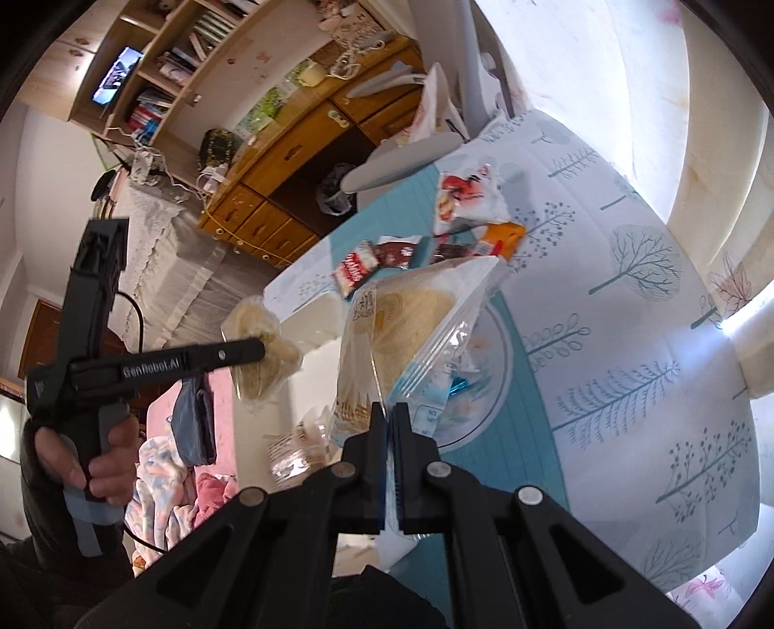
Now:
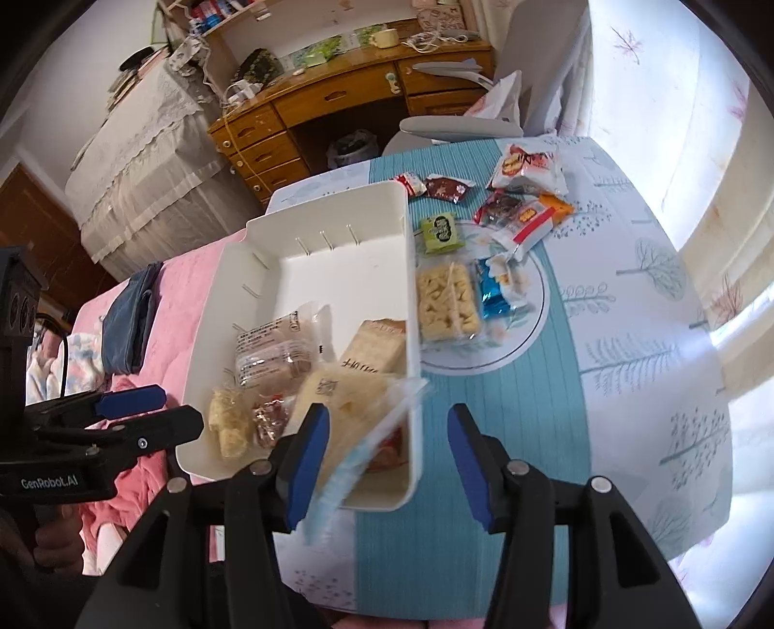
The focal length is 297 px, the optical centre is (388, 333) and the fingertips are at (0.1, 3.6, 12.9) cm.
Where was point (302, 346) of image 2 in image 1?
[312, 451]
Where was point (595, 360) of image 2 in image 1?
[568, 412]
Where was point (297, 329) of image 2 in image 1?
[305, 438]
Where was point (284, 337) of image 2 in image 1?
[297, 446]
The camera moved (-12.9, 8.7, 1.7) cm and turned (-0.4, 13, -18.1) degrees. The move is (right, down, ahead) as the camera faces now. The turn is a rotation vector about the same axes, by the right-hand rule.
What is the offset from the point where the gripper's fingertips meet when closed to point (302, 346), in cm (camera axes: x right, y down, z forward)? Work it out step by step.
Match in image 1: (312, 451)
Lens distortion: too large to triangulate
Estimated depth ≈ 30.7 cm
Right of the camera ≈ -9.1 cm
Down from the camera ≈ 1.3 cm
Offset = (right, down, depth) - fingertips = (-9.1, 1.3, 30.7) - (0.1, 3.6, 12.9) = (-9.2, -2.3, 17.8) cm
If I closed now, would that point be between the fingertips? no
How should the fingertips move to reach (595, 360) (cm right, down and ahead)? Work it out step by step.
Match in image 1: (568, 412)
Lens distortion: too large to triangulate
Estimated depth ≈ 25.0 cm
Right of the camera ≈ 21.3 cm
Down from the camera ≈ 2.7 cm
Offset = (right, down, depth) - fingertips = (21.3, 2.7, 25.0) - (0.1, 3.6, 12.9) = (21.2, -0.9, 12.1) cm
If I closed now, would that point be between the fingertips? no
